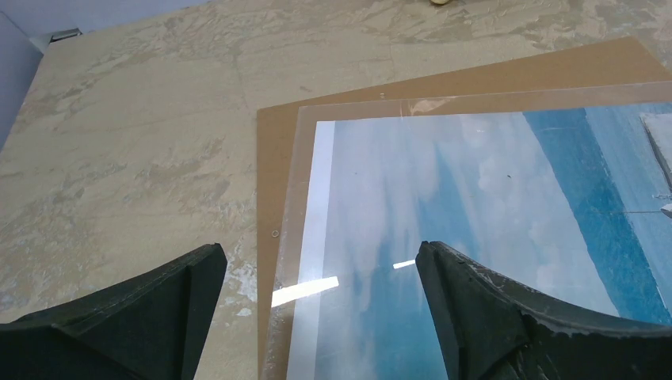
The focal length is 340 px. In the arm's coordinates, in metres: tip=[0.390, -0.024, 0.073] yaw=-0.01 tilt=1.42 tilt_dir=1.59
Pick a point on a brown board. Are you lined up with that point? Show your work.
Brown board: at (612, 62)
Going straight down, the gripper lands at: (342, 290)
Gap right in the image ~ 0.205 m
Gap up in the image ~ 0.160 m
Image right, in the arm's axes = (cos(yaw), sin(yaw)) = (cos(-0.01), sin(-0.01)) = (1.000, -0.010)
Image up, in the arm's axes = (-sin(yaw), cos(yaw)) = (0.010, 1.000)
Move = gap right * image right + gap up * image up = 0.205 * (1.000, -0.010) + 0.160 * (0.010, 1.000) = (0.207, 0.158) m
New position = tip + move = (0.390, -0.024) + (0.207, 0.158) = (0.597, 0.134) m
Distance to move = sqrt(0.207**2 + 0.158**2) = 0.260 m
Lined up (within 0.02 m)? 0.260 >= 0.02, so no
